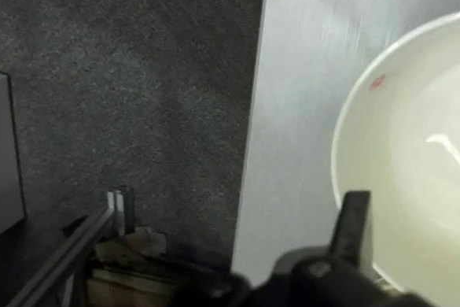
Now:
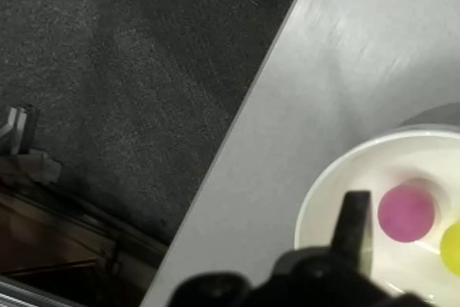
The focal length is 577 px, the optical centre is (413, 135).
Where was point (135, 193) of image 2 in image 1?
hidden
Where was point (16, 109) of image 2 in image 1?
[112, 193]
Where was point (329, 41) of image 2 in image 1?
out of view
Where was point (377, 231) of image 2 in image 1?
[437, 177]
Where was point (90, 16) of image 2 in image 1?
[153, 86]
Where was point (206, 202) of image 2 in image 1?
[251, 200]
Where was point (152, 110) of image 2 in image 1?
[230, 160]
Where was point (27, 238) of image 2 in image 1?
out of view
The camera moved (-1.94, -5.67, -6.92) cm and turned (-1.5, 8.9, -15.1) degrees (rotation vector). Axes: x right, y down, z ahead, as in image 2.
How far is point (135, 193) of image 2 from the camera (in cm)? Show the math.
In image 1: hidden, so can't triangulate
Depth by eye ~ 142.2 cm
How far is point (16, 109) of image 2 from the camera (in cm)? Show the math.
In image 1: (112, 193)
Lens distortion: small
With the camera's turn undone = (112, 193) rotated by (1.5, -8.9, 15.1) degrees = (-15, 82)
Disparity in x = -15 - 16 = -31 px
Pixels from centre = -15 - 413 = -428 px
Depth = (focal length * move right - pixels from centre * move ahead) / disparity = (577 * (-1.94) - (-428) * (-6.92)) / (-31) = (-1119.38 - 2961.76) / (-31) = -4081.14 / (-31) = 131.6 cm
